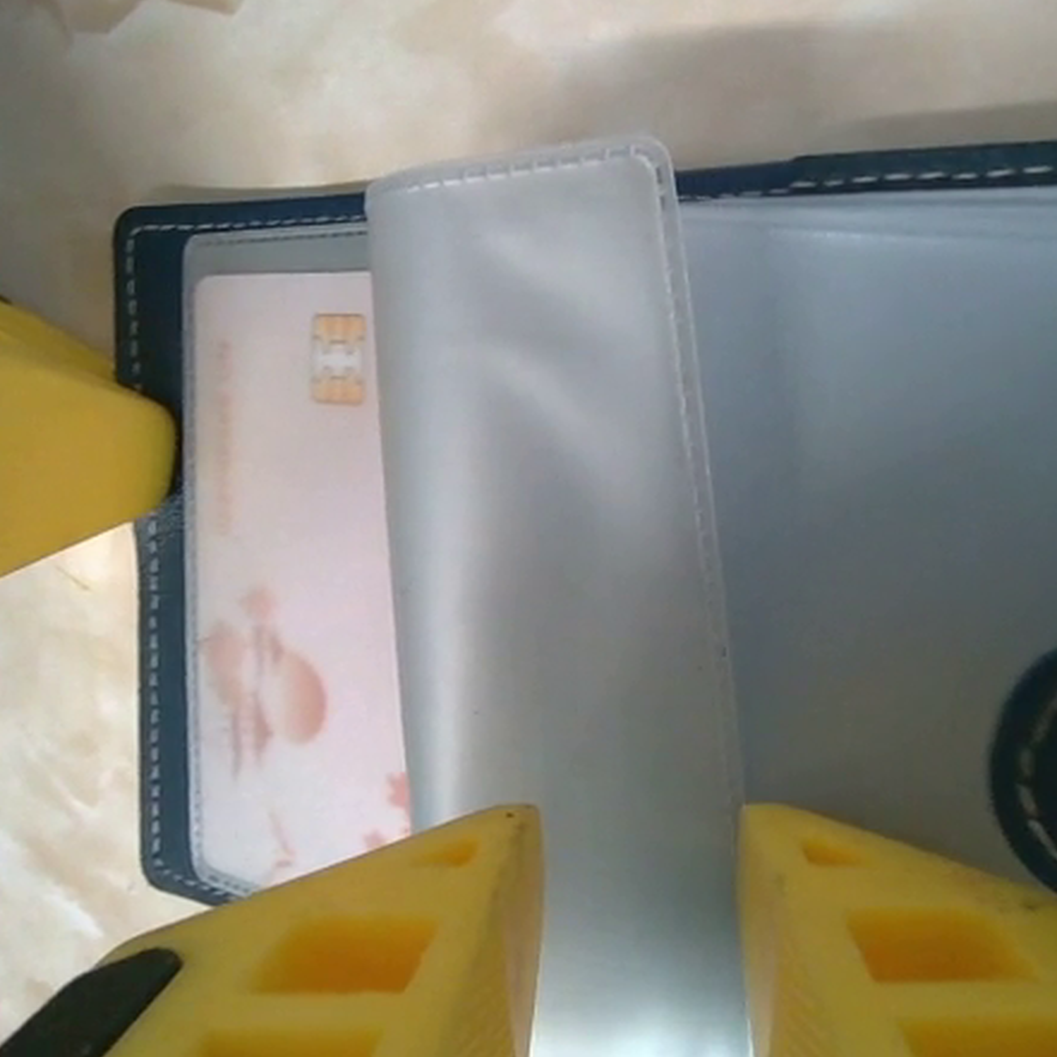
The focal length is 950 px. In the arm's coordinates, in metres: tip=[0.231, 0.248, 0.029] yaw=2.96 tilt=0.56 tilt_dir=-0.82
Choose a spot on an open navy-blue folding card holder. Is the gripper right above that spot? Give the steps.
Open navy-blue folding card holder: pixel (1019, 176)
Going straight down, the gripper lands at: (677, 814)
Gap right in the image ≈ 0.031 m
Gap up in the image ≈ 0.066 m
Image right, in the arm's axes = (cos(yaw), sin(yaw)) = (cos(2.96), sin(2.96)) = (-0.984, 0.181)
Image up, in the arm's axes = (-sin(yaw), cos(yaw)) = (-0.181, -0.984)
Move = gap right × image right + gap up × image up = 0.031 × (-0.984, 0.181) + 0.066 × (-0.181, -0.984) = (-0.042, -0.059) m
Goal = tip + move = (0.231, 0.248) + (-0.042, -0.059) = (0.189, 0.189) m
Distance to move = √((-0.042)² + (-0.059)²) = 0.072 m
Lined up (within 0.02 m)? 0.072 ≥ 0.02, so no
